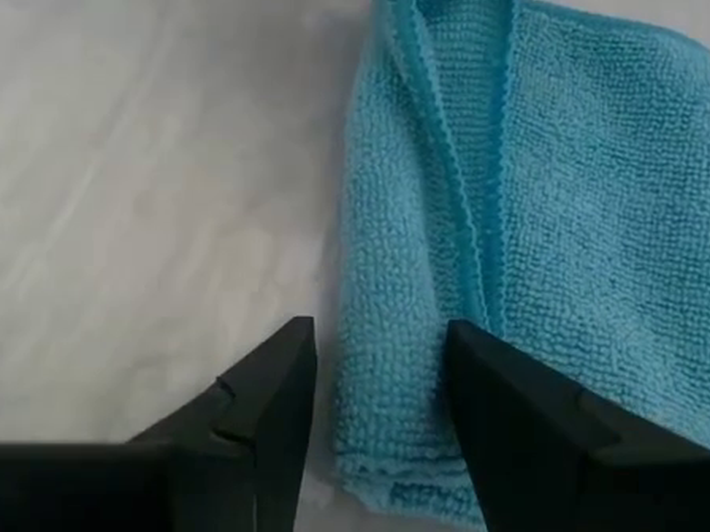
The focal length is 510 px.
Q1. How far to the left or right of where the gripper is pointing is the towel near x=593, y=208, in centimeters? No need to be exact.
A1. right 6 centimeters

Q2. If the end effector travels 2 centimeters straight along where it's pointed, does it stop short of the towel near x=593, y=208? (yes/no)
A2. yes

